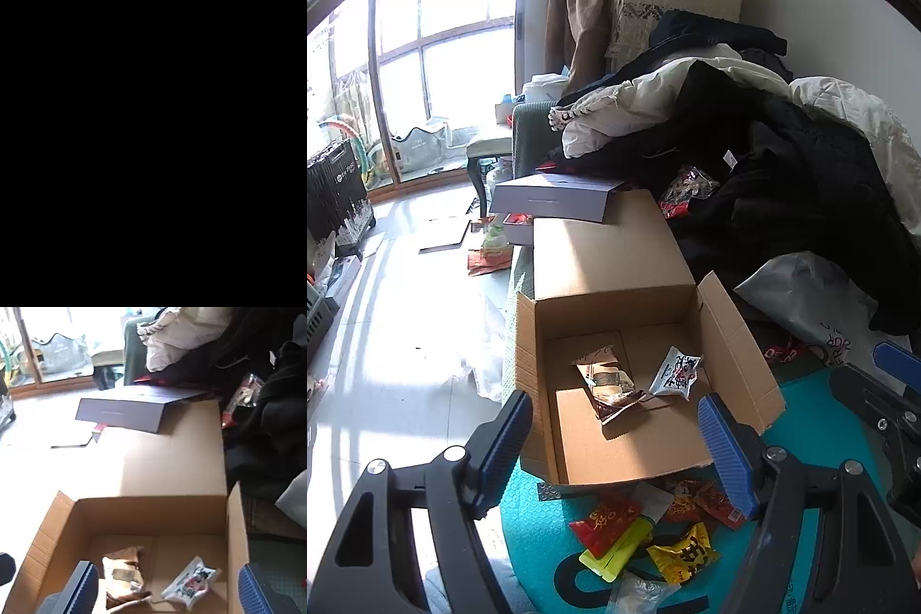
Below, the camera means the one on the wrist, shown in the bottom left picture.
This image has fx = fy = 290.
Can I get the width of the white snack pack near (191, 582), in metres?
0.068 m
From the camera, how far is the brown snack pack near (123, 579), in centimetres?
38.7 cm
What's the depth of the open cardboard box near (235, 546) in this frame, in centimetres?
32.1 cm
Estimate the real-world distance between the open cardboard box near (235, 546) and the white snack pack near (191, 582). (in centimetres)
8.3 cm
